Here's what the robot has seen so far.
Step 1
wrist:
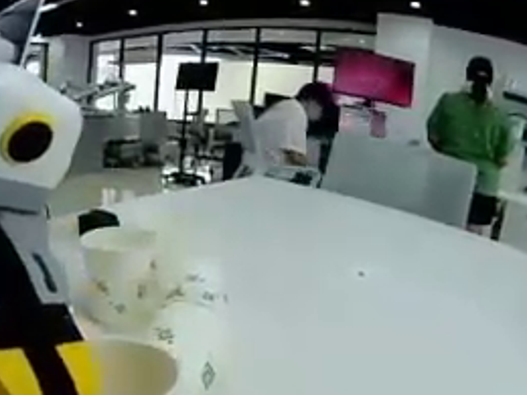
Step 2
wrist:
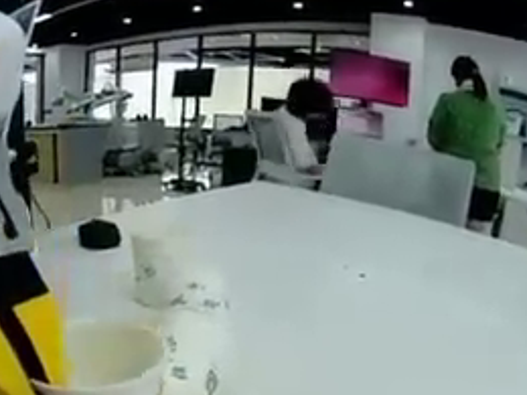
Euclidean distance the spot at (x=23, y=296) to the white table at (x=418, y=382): 29 cm
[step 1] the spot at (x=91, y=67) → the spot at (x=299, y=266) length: 567 cm
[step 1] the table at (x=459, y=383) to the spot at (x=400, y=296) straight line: 20 cm
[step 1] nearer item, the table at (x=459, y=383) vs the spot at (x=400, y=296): The table at (x=459, y=383)
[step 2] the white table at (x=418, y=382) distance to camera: 31 cm
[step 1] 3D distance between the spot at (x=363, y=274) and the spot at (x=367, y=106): 278 cm
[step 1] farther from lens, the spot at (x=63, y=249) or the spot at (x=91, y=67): The spot at (x=91, y=67)
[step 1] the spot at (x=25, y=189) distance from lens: 19 cm
